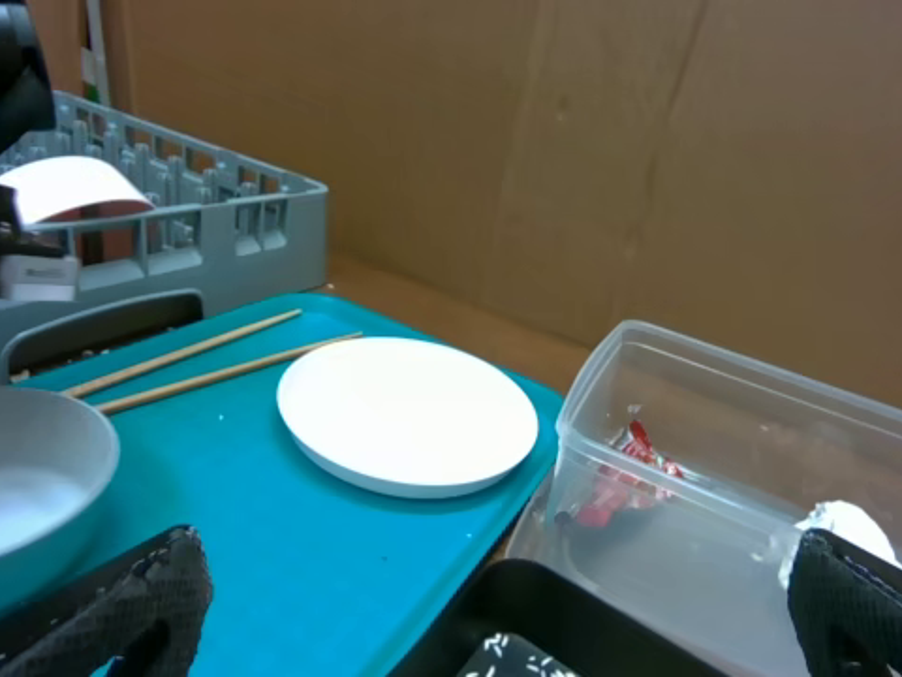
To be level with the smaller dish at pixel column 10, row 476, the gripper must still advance 18 cm.
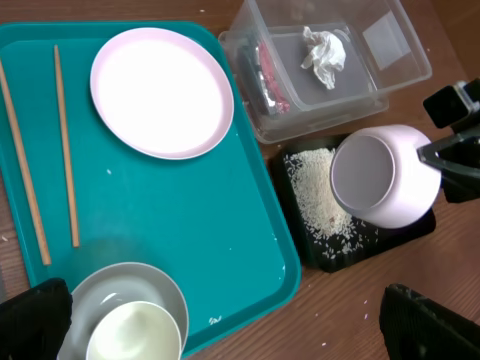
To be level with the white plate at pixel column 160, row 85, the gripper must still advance 37 cm.
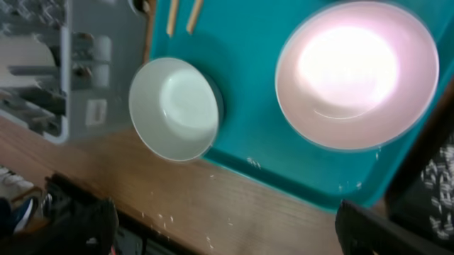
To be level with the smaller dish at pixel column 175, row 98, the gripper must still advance 22 cm.
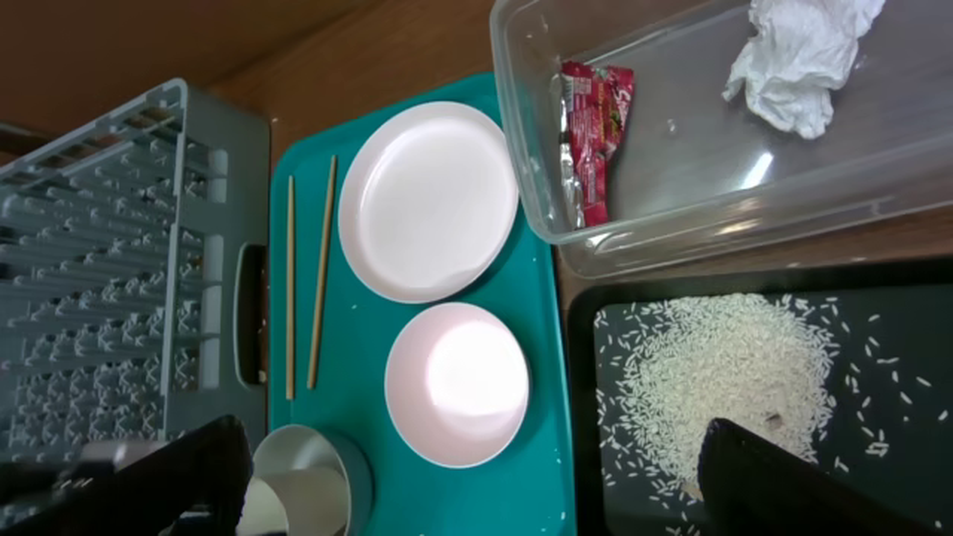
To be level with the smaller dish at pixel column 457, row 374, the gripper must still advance 25 cm.
